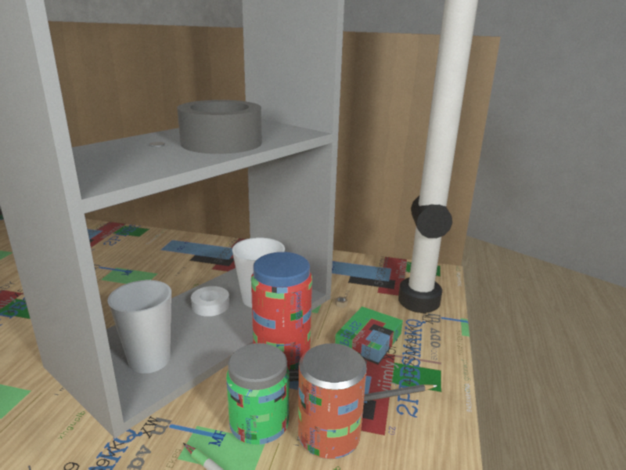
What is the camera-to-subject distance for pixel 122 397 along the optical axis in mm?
606

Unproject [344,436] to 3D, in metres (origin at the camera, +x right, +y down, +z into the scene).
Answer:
(0.035, 0.221, 0.531)

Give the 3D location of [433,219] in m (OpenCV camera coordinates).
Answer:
(0.186, -0.024, 0.747)

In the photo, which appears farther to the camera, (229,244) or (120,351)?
(229,244)

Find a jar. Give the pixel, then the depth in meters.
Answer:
[282, 304], 0.621 meters

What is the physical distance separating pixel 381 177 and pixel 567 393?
4.626 feet

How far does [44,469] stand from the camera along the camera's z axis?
52.5 cm

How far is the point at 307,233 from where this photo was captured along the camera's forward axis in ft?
2.686

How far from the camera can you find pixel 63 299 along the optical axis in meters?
0.529

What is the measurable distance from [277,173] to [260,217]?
104mm

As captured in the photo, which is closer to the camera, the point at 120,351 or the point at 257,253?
the point at 120,351

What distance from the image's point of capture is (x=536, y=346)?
2165 mm

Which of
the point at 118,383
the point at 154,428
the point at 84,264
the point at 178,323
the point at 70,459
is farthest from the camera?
the point at 178,323

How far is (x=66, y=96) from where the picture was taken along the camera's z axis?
1.160 m

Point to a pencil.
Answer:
(397, 392)

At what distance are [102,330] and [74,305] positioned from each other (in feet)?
0.131

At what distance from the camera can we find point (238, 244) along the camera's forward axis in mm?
795

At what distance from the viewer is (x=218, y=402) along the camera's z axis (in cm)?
62.1

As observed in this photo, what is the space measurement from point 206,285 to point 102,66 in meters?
0.611
